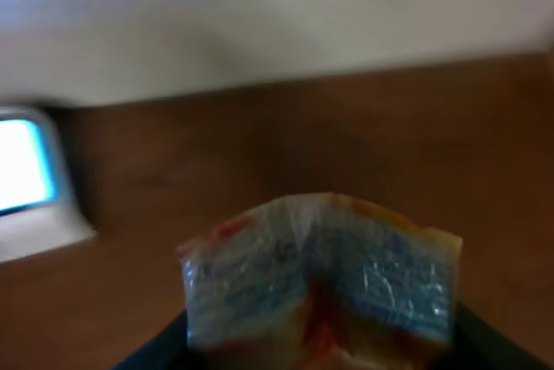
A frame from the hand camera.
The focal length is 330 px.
(1) Tell me how far the end effector's fingertips are from the white scanner at (23, 169).
[A] 3 centimetres [B] 33 centimetres [C] 7 centimetres [D] 15 centimetres
Solution: B
